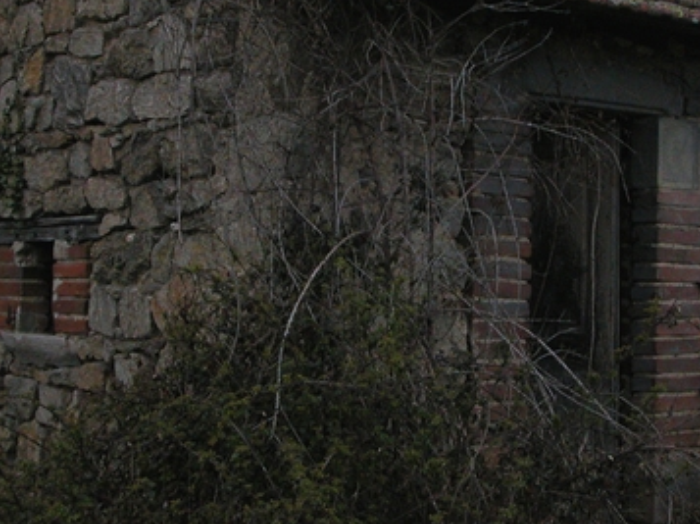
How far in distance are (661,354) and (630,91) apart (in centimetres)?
128

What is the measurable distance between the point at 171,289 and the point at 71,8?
166 centimetres

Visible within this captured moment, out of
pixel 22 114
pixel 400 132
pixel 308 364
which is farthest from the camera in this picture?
pixel 22 114

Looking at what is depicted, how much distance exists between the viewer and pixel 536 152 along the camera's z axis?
586 cm

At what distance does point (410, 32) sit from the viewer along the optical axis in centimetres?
506

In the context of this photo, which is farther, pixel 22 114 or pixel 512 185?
pixel 22 114

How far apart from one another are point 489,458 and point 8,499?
1.73m

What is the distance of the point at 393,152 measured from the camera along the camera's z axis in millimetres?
5016

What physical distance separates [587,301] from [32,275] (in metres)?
2.82

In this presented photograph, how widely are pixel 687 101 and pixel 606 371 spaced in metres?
1.40

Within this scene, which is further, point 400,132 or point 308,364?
point 400,132

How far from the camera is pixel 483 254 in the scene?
517cm

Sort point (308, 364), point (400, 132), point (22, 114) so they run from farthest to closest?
point (22, 114) > point (400, 132) > point (308, 364)

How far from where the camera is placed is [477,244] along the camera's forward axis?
5.12 metres

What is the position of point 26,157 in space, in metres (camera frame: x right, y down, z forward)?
(-1.65, -0.53, 6.26)

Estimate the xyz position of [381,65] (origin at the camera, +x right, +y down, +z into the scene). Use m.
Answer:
(0.13, -0.79, 4.90)

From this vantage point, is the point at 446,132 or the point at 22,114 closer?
the point at 446,132

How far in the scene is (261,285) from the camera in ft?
14.9

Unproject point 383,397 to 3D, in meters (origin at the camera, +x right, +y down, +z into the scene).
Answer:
(0.11, 0.44, 4.00)

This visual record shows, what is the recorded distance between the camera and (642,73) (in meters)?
5.83

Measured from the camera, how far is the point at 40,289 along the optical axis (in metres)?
6.30

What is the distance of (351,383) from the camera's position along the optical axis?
3.99 metres

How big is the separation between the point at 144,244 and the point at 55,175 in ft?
2.87
